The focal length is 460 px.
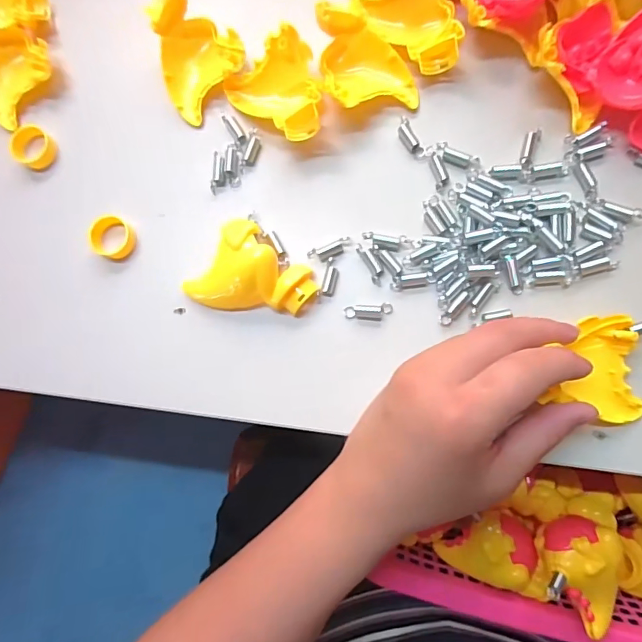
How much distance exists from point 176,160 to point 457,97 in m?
0.182

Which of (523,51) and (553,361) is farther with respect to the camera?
(523,51)

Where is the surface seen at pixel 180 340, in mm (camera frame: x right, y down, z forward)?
(-87, 12, 285)

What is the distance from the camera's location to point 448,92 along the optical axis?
28.7cm

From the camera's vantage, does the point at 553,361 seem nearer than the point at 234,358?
Yes

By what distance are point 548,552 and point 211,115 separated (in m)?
0.349

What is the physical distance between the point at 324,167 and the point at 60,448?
1120 millimetres

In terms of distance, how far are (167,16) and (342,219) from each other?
0.528 ft

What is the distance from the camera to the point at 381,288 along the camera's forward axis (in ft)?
0.905

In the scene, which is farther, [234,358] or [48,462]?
[48,462]

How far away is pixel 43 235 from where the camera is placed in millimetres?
298

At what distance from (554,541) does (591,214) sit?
0.203 m

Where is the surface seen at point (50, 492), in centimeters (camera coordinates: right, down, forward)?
(-67.4, 42.7, 114.8)

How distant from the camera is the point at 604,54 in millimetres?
259

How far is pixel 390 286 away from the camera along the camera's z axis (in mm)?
275

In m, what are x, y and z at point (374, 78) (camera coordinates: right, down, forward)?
(0.033, -0.149, 0.283)

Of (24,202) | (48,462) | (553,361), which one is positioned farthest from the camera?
(48,462)

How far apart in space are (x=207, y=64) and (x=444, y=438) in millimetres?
266

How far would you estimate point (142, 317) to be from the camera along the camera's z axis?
0.939ft

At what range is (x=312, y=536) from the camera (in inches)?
9.79

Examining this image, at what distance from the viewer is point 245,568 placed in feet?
0.887

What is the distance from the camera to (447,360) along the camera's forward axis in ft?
0.703

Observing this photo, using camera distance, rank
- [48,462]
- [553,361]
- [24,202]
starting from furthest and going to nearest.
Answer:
1. [48,462]
2. [24,202]
3. [553,361]
